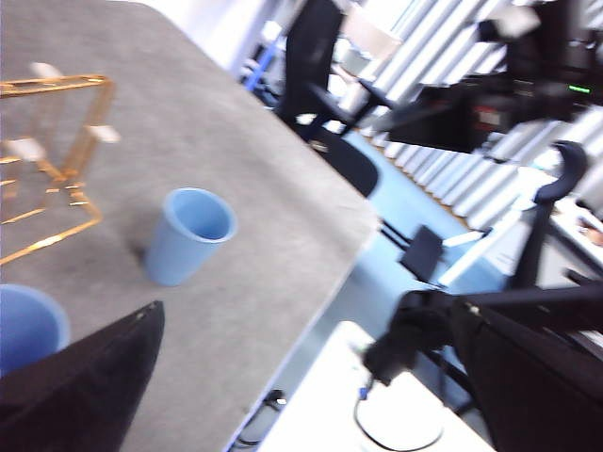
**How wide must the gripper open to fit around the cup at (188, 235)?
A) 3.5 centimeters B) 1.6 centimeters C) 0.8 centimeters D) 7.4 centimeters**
D

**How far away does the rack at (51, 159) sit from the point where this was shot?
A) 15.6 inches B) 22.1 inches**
B

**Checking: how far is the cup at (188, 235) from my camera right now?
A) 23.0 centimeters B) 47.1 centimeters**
B

